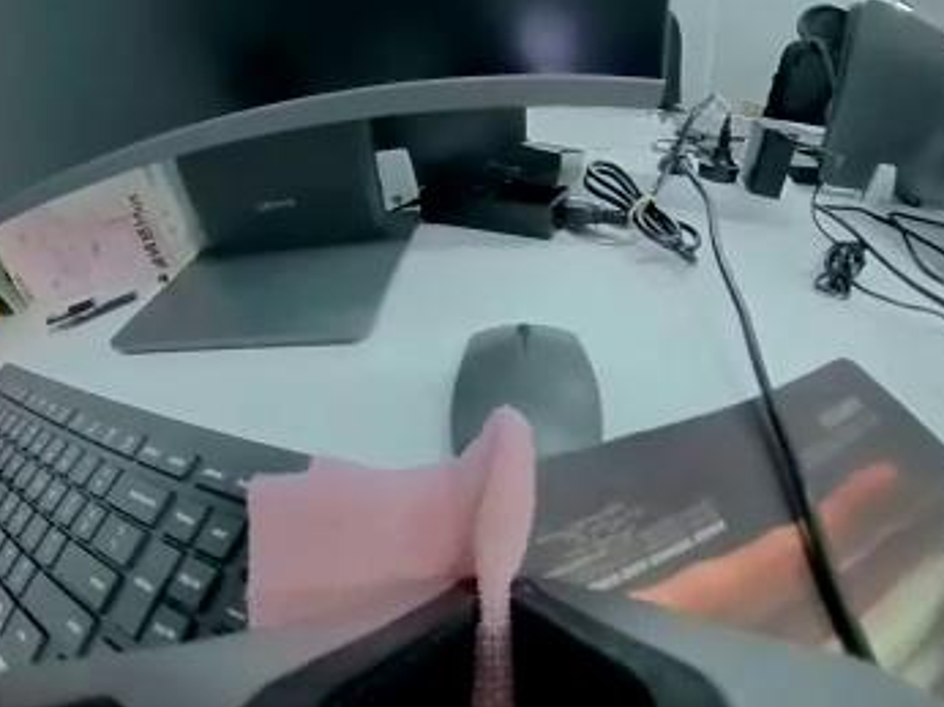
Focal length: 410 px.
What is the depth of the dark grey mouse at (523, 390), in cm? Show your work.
Actual span: about 5.8 cm
Edge pixels: (454, 390), (598, 390)
Apparent span = 598 - 454 = 144 px
Distance = focal length * actual span / apparent span = 410 * 5.8 / 144 = 16.5 cm
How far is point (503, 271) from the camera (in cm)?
29.0
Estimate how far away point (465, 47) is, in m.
0.176
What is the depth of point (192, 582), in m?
0.114
